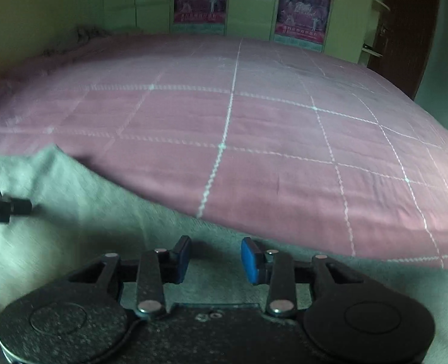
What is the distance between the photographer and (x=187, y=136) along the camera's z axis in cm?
27.9

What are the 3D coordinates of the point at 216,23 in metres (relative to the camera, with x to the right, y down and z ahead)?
(-0.055, -1.194, 1.376)

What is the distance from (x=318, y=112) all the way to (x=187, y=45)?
610 millimetres

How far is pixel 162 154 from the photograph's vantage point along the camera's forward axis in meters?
0.252

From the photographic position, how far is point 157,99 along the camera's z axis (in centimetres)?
35.1

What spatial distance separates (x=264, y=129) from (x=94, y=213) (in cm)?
23.9

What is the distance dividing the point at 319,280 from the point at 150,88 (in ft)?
1.355

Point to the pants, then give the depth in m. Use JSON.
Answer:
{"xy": [71, 225], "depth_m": 0.158}

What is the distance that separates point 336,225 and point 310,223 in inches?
1.14

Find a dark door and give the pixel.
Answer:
(402, 30)

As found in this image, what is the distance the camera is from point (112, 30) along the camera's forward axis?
4.542 feet

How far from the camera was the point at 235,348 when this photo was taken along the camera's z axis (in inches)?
1.63

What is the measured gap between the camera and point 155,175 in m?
0.225

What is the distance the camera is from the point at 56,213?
0.538ft

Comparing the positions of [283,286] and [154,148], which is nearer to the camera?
[283,286]

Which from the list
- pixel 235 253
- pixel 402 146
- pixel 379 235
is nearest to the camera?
pixel 235 253

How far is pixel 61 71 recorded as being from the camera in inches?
20.58

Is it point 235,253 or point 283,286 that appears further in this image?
point 235,253

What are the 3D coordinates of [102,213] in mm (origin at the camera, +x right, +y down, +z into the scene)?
(-105, 26, 170)
